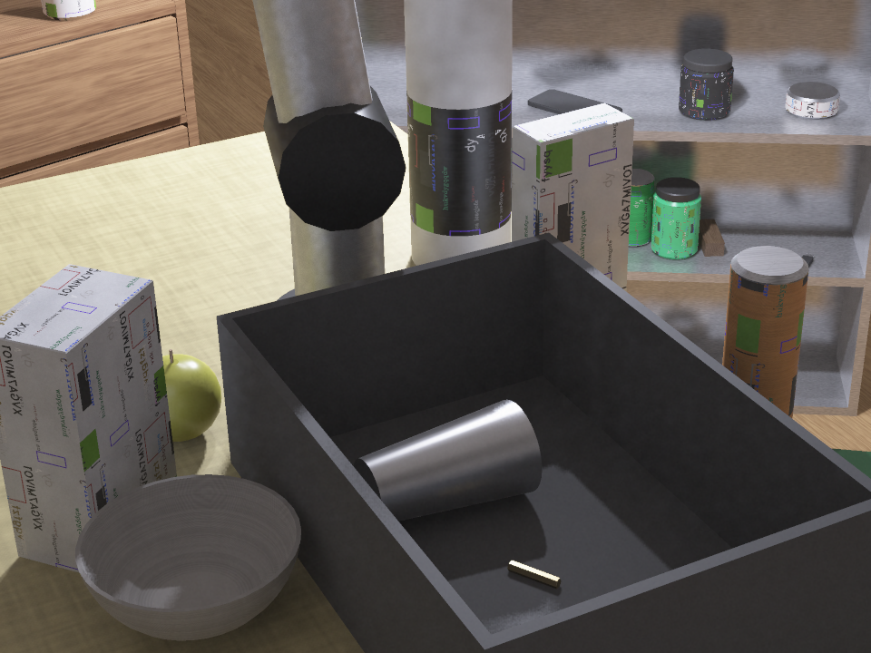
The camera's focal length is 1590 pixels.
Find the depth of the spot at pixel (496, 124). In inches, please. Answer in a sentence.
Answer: The distance between the lens and the spot at pixel (496, 124) is 51.7 inches.
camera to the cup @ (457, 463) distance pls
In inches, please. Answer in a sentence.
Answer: The distance from the camera to the cup @ (457, 463) is 40.8 inches.
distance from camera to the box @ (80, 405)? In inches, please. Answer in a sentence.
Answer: Looking through the camera, the box @ (80, 405) is about 37.9 inches away.
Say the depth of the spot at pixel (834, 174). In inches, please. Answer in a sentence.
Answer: The z-distance from the camera to the spot at pixel (834, 174) is 107.5 inches.
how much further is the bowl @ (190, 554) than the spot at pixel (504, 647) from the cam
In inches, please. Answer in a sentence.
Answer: The camera's distance to the bowl @ (190, 554) is greater than its distance to the spot at pixel (504, 647) by 9.6 inches.
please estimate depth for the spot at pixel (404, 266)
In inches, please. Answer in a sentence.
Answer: Measured from the camera, the spot at pixel (404, 266) is 54.8 inches away.
